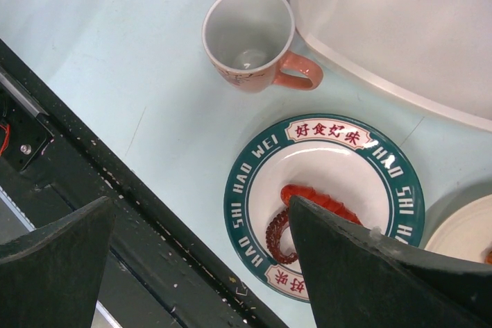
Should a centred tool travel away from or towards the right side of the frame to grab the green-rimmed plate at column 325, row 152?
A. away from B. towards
B
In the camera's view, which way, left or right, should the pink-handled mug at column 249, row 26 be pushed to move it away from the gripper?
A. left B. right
B
